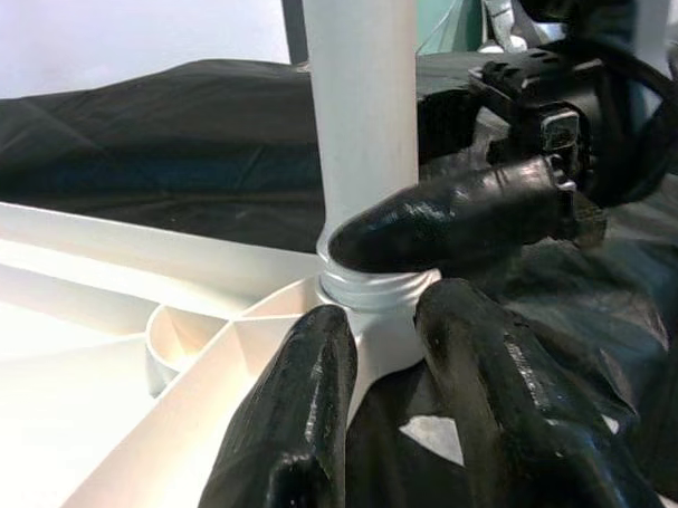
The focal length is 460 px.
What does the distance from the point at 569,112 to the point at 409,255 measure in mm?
71

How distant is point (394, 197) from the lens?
0.446 ft

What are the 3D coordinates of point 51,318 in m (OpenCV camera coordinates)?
(-0.161, 0.036, 0.256)

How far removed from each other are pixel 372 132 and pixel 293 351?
8.2cm

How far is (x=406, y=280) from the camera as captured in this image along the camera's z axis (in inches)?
5.78

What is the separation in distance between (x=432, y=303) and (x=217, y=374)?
0.273 ft

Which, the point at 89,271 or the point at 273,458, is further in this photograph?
the point at 89,271

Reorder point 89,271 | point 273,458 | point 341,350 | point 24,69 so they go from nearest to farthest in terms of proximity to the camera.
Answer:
point 273,458
point 341,350
point 89,271
point 24,69

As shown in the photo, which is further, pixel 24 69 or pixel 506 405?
pixel 24 69

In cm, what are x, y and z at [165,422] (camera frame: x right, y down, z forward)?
(-4.9, 4.7, 12.7)

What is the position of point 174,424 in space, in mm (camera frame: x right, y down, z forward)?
(-47, 49, 130)

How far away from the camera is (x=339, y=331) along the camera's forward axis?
0.274ft

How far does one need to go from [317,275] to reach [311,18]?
8.6 centimetres

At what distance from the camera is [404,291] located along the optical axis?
148 millimetres

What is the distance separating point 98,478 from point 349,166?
10.7cm

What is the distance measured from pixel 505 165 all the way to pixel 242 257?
0.129 metres

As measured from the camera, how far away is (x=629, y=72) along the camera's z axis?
5.60 inches

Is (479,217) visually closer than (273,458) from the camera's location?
No

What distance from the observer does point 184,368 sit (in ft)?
0.458

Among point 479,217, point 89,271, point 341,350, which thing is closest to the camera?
point 341,350

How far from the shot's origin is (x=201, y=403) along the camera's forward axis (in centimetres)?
14.0

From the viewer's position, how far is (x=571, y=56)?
15.2 cm

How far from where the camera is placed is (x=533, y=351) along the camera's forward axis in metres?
0.067
